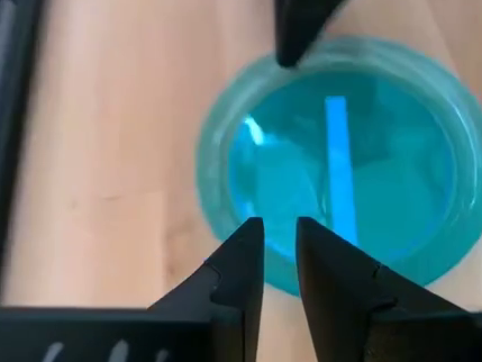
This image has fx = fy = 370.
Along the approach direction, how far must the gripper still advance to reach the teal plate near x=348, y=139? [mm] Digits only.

113

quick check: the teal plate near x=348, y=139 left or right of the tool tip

right

